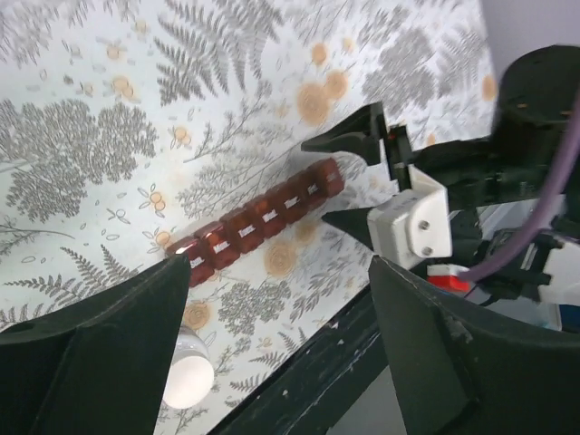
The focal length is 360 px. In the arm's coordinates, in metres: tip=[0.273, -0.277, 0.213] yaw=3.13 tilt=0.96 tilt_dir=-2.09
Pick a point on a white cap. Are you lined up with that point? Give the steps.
White cap: at (190, 378)
Where the gripper would land if it went straight down: (153, 226)
Error right in the image ≈ -0.001 m
Error up in the image ≈ -0.100 m
Image right, in the arm's axes = (cos(yaw), sin(yaw)) = (cos(3.13), sin(3.13)) = (-1.000, 0.012)
Image up, in the arm's axes = (-sin(yaw), cos(yaw)) = (-0.012, -1.000)
Move = error right × image right + error up × image up = -0.001 × (-1.000, 0.012) + (-0.100) × (-0.012, -1.000) = (0.002, 0.100) m
Target = tip + move = (0.273, -0.277) + (0.002, 0.100) = (0.275, -0.177) m
Length of the move = √(0.002² + 0.100²) = 0.100 m
Lined up (within 0.02 m)? 0.100 ≥ 0.02, so no
